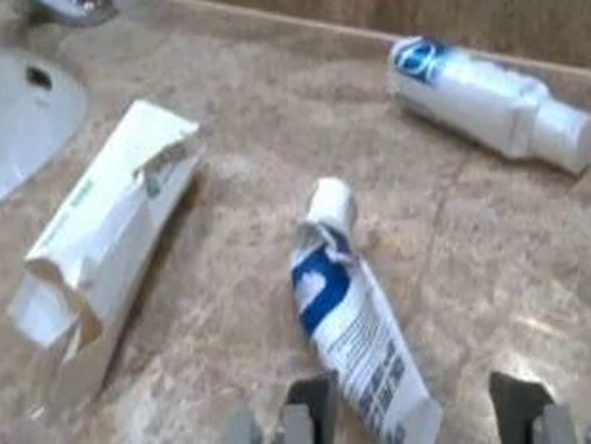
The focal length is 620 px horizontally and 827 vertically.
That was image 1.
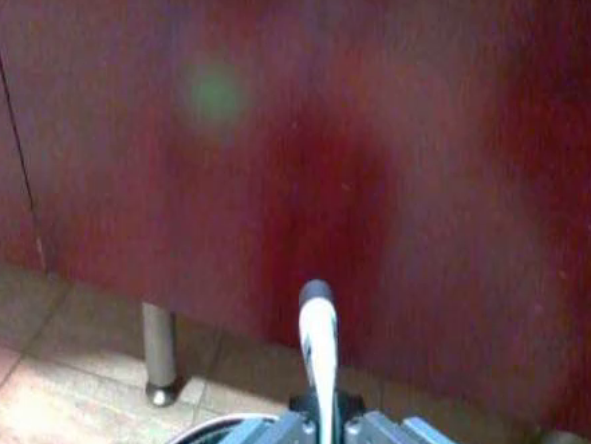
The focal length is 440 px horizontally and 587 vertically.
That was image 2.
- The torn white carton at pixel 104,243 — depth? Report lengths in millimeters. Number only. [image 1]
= 289
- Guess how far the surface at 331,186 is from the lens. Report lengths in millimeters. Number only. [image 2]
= 446
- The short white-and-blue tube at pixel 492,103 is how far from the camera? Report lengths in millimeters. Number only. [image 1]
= 331
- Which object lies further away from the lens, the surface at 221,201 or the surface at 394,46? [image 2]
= surface at 221,201
